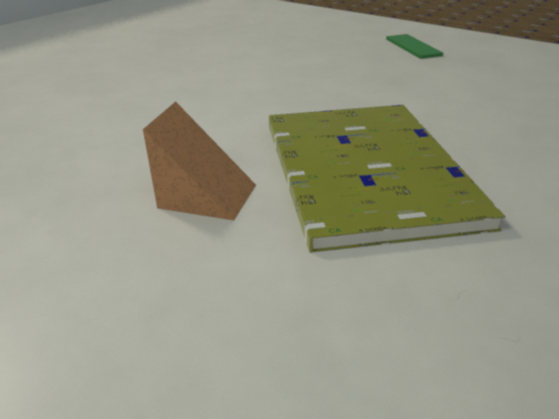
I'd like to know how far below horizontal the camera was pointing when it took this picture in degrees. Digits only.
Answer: 34
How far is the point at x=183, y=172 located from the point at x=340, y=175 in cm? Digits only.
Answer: 10.7
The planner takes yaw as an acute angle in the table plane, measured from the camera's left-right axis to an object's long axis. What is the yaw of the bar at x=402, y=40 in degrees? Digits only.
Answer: 72
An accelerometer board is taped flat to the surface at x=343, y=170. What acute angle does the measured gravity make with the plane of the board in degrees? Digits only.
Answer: 90
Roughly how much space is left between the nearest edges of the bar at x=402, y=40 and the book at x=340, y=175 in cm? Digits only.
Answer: 16.8
